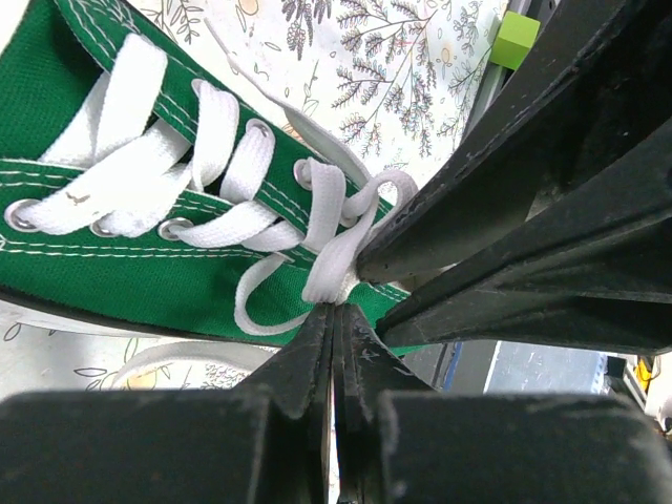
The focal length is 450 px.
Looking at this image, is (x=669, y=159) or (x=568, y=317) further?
(x=568, y=317)

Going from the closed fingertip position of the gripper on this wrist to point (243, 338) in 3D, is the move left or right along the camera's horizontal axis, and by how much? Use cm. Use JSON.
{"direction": "left", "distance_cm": 3.4}

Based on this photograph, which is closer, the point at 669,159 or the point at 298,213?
the point at 669,159

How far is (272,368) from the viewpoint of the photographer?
0.287 feet

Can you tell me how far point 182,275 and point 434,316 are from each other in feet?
0.244

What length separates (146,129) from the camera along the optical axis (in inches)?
4.34

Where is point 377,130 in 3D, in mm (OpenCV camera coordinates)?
(23, -66, 246)

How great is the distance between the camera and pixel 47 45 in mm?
99

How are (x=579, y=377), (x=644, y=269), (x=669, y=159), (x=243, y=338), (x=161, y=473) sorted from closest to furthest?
1. (x=161, y=473)
2. (x=669, y=159)
3. (x=644, y=269)
4. (x=243, y=338)
5. (x=579, y=377)

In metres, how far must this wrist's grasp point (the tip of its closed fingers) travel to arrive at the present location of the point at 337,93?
0.122

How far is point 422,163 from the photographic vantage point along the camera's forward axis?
0.918ft

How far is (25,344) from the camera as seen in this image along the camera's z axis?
13.9cm

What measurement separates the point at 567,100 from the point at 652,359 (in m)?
0.934

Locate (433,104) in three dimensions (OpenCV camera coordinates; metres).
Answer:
(0.061, -0.092, 0.281)

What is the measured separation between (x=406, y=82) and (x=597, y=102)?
0.167m

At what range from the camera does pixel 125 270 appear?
0.125 m

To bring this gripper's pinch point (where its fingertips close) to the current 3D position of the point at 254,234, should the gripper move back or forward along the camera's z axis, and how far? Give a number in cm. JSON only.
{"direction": "back", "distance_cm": 2.4}

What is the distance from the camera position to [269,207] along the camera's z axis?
123mm

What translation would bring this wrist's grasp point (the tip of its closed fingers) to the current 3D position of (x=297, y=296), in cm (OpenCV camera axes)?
(-1.5, -0.5, 0.7)

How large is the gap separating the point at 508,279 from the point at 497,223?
0.108ft

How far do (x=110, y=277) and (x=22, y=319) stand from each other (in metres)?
0.032

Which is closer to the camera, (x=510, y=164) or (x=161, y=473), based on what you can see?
(x=161, y=473)

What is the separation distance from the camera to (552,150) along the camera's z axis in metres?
0.116

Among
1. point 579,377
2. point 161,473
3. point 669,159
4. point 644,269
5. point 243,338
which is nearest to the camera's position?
point 161,473

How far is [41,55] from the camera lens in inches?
3.86

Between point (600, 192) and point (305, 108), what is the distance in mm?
149

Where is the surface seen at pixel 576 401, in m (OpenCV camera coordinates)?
(0.018, 0.011, 0.032)
